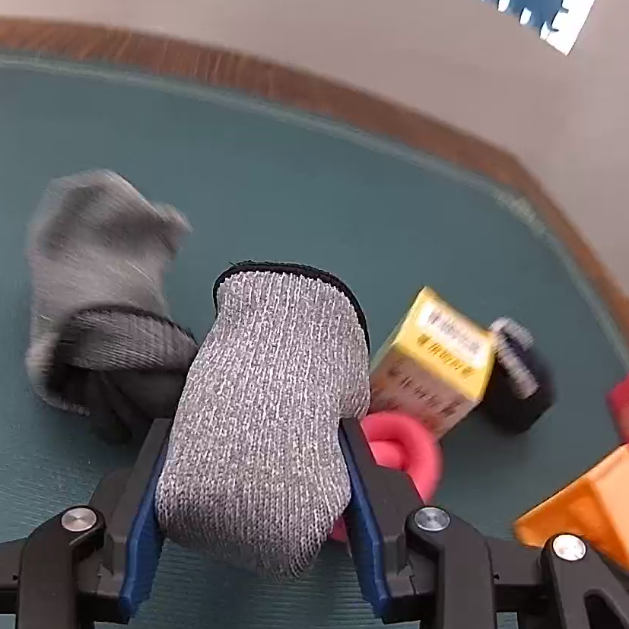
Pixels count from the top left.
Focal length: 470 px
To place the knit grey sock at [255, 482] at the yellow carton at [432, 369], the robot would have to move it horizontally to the right in the image.
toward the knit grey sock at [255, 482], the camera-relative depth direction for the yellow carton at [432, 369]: closer
